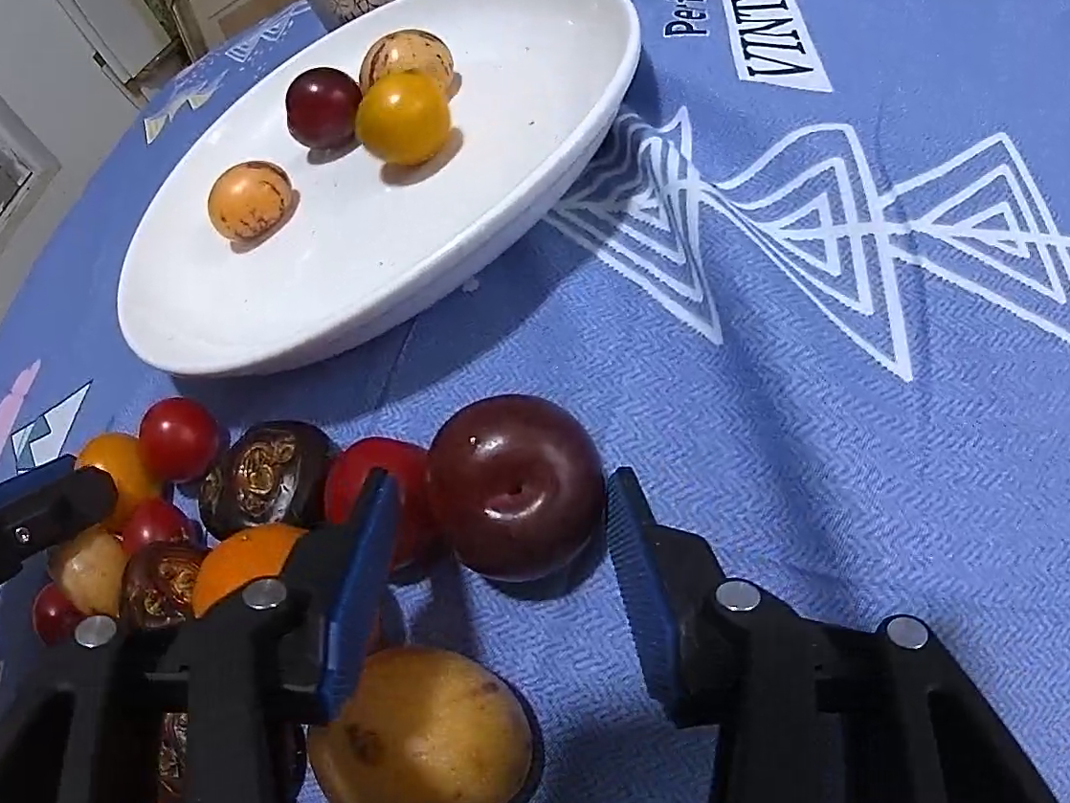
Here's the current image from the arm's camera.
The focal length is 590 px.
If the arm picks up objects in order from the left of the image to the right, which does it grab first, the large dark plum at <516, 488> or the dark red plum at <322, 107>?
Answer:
The dark red plum.
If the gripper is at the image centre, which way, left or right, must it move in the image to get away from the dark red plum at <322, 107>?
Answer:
Right.
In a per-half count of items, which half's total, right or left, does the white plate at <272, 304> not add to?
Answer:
Right.
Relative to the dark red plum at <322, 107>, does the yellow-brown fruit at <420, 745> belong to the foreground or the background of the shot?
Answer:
The foreground.
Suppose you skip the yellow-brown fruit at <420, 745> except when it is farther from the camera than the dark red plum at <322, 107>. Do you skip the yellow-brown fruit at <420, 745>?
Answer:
Yes.
